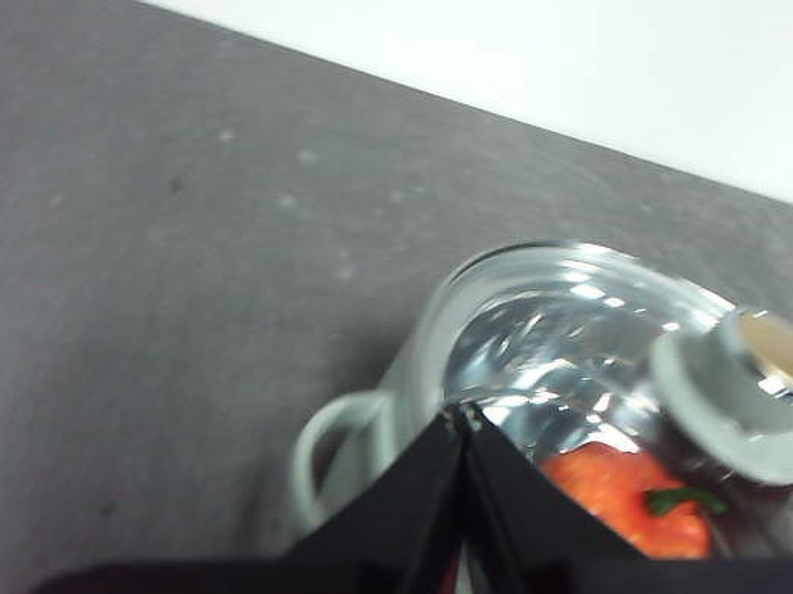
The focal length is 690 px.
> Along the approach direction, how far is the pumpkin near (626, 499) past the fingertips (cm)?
~12.9 centimetres
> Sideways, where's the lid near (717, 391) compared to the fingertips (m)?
0.091 metres right
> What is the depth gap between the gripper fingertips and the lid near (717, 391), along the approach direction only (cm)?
~10.5 centimetres
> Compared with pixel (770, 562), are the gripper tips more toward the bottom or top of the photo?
Top
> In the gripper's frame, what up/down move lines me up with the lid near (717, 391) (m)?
0.051 metres down
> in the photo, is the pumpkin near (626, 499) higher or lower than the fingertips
Lower
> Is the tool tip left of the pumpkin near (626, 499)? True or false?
True
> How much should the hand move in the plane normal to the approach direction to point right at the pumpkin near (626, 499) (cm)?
7.0 centimetres right, 11.6 centimetres down
